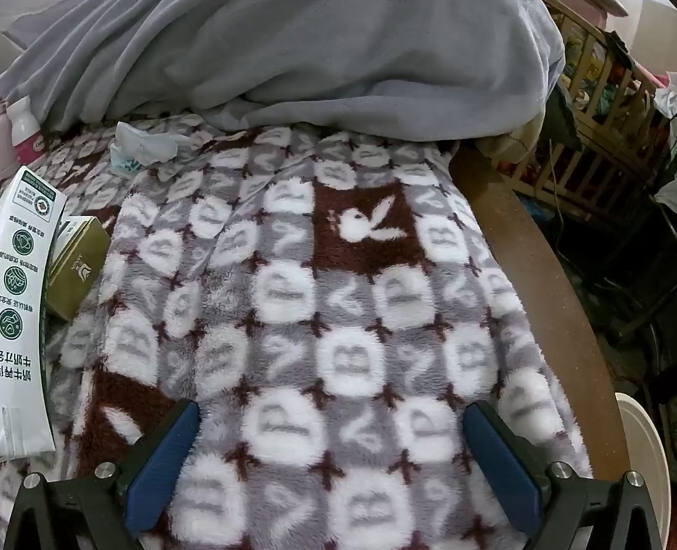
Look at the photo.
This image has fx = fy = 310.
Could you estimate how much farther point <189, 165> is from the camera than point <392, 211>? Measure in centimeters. Point <189, 165> is farther by 3.5 centimetres.
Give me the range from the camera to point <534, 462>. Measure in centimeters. Roughly 6.1 centimetres from the viewpoint.
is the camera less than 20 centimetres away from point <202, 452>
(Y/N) Y.
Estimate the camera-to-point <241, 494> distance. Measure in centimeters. Roughly 6.5 centimetres.
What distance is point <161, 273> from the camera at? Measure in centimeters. Depth: 12.7 centimetres.
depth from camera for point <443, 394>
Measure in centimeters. Depth: 10.0 centimetres.
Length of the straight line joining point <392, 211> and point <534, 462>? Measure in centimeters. Around 12.4 centimetres, point to point.
